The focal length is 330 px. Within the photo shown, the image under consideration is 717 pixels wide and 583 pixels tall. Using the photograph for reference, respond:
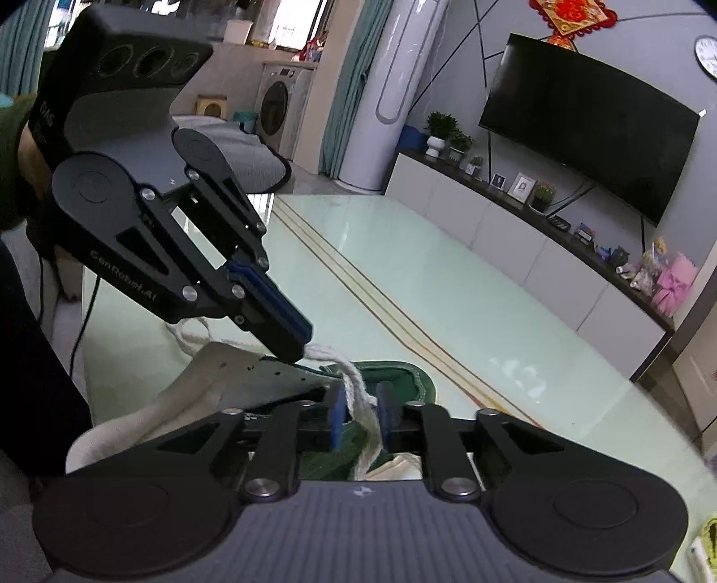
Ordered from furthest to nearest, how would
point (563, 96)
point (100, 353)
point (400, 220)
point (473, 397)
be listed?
1. point (563, 96)
2. point (400, 220)
3. point (473, 397)
4. point (100, 353)

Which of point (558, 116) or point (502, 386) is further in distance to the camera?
point (558, 116)

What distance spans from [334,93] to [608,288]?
2207 mm

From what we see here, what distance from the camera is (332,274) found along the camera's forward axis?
0.433 meters

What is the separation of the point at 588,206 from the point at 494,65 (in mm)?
1150

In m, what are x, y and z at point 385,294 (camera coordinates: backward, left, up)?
(-0.435, -0.032, 0.022)

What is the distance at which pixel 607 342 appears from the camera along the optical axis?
1423 mm

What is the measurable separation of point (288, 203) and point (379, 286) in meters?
0.263

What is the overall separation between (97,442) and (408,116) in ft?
8.958

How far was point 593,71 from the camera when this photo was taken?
1200 mm

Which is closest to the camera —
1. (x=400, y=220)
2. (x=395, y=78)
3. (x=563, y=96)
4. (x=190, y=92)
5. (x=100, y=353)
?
(x=100, y=353)

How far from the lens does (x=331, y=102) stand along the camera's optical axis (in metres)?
2.150

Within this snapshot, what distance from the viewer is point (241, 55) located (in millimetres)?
2510

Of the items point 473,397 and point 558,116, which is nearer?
point 473,397

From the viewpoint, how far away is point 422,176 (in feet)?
6.684

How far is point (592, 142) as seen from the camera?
4.548ft

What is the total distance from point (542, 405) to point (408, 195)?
2003 millimetres

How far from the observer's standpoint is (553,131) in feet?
5.045

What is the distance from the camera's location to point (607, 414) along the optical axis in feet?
1.273

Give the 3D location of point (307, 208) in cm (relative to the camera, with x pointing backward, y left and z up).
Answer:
(-58.4, 9.6, 18.5)

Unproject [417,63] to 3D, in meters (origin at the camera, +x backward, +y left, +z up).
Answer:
(-1.882, -0.401, 1.751)

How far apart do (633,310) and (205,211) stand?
1866 mm

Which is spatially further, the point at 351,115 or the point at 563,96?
the point at 351,115
